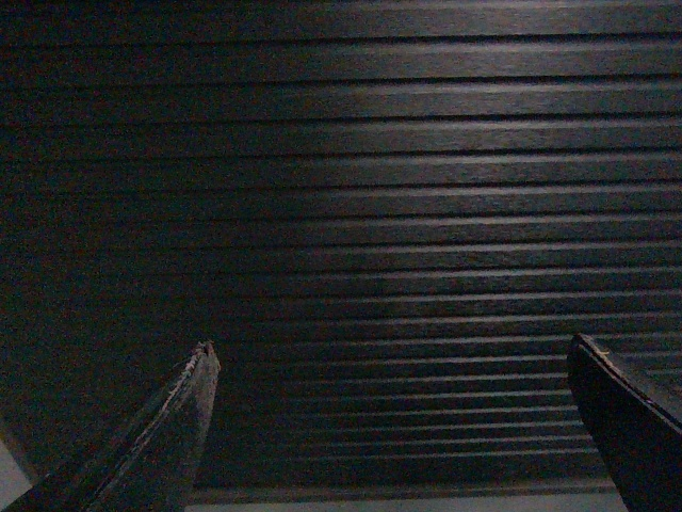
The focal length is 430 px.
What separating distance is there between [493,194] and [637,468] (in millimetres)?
242

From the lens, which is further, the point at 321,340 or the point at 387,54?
the point at 321,340

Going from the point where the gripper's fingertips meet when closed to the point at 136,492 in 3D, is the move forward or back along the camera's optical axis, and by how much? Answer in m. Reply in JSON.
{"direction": "back", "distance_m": 0.030}

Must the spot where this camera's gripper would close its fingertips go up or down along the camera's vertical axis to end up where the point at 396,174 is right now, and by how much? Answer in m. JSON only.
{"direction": "up", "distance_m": 0.084}

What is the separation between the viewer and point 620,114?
0.272 metres

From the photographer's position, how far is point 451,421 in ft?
1.393

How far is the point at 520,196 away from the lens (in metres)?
0.299

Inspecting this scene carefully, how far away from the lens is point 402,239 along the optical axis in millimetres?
317

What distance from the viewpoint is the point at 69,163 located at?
11.22 inches

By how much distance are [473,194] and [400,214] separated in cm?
5.3

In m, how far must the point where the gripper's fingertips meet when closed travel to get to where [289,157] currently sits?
0.213

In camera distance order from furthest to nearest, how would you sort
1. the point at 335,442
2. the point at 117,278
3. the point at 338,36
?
the point at 335,442 → the point at 117,278 → the point at 338,36

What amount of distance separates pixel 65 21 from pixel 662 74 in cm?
35.5

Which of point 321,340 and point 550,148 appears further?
point 321,340

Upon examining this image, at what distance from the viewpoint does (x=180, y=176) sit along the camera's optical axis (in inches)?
11.38

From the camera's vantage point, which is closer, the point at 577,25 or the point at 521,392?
the point at 577,25

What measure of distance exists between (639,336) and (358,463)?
29.4cm

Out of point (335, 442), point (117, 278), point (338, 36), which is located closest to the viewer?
point (338, 36)

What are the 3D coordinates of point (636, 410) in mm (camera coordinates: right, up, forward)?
(51, -26, 76)

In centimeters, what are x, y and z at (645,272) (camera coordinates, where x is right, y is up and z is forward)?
(22.7, -0.6, 32.9)

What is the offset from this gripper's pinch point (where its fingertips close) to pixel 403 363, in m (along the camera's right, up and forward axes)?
(0.038, -0.065, 0.282)

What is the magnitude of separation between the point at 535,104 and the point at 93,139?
28.5 cm

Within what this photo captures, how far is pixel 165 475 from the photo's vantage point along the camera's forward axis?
0.079m

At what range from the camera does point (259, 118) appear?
271 mm

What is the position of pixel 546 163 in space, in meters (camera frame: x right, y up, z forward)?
(0.131, 0.069, 0.288)

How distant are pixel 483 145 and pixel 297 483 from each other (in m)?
0.398

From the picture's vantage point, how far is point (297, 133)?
10.84 inches
